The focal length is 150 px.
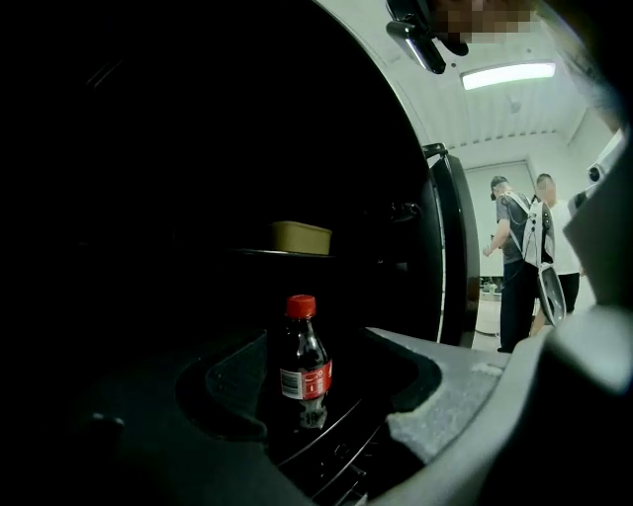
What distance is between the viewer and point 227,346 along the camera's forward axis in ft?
0.201

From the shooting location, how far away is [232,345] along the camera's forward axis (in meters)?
0.062
